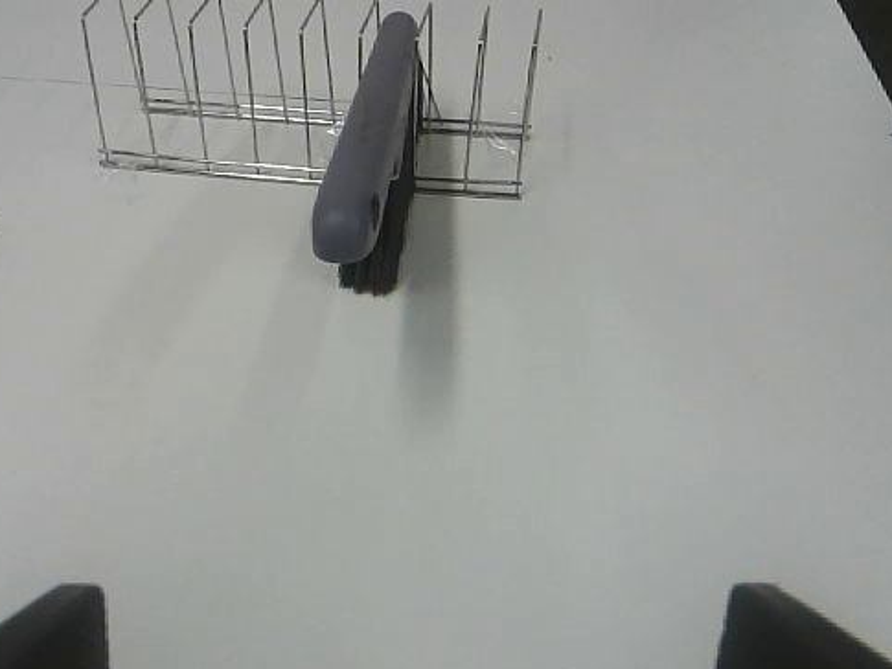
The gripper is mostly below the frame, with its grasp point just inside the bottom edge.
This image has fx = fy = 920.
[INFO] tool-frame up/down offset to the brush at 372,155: Up: 29 mm
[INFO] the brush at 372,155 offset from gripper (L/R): Left: 13 mm
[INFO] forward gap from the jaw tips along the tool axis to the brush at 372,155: 346 mm
